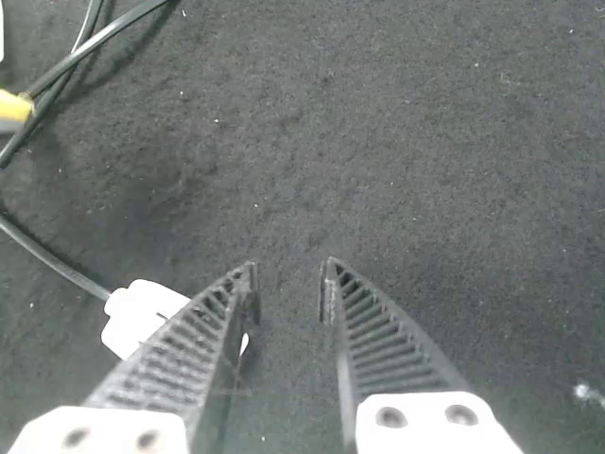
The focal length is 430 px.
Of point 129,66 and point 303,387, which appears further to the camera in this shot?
point 129,66

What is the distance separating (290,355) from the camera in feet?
0.565

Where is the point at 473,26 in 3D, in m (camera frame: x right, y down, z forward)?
(0.081, -0.090, 0.200)

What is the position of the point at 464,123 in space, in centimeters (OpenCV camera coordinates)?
(7.3, -4.3, 18.9)

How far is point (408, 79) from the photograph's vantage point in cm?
19.6

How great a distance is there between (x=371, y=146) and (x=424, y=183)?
2.8cm

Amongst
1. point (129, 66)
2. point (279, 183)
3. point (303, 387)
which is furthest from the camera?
point (129, 66)

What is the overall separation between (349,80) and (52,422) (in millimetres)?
173

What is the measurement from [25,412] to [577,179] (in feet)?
0.815

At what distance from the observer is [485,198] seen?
7.11 inches

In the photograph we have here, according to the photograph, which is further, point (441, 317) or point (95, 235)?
point (95, 235)

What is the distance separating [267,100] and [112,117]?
7.5cm

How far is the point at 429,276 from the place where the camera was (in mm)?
175

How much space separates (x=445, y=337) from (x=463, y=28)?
139 millimetres

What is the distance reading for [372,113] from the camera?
0.636ft

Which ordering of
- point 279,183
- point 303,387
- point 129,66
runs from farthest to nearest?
point 129,66, point 279,183, point 303,387

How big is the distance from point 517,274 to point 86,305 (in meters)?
0.179

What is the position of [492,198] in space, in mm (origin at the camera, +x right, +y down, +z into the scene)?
(81, -10, 180)

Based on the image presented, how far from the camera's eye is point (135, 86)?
8.21 inches

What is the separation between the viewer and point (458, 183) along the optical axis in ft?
0.601

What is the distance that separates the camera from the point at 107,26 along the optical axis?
0.699ft

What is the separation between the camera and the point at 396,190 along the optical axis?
0.185 meters

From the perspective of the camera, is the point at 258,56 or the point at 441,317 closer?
the point at 441,317
